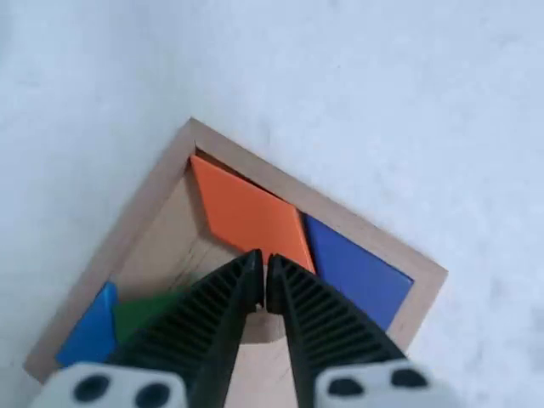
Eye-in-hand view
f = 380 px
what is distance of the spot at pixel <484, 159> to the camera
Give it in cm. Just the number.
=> 15.6
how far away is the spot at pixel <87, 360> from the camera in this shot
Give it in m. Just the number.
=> 0.147
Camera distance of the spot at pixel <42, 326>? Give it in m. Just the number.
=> 0.155
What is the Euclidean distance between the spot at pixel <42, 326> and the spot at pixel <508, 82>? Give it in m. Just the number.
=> 0.215
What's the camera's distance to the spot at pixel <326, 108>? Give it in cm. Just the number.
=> 16.1
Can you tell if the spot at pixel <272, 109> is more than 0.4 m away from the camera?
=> No
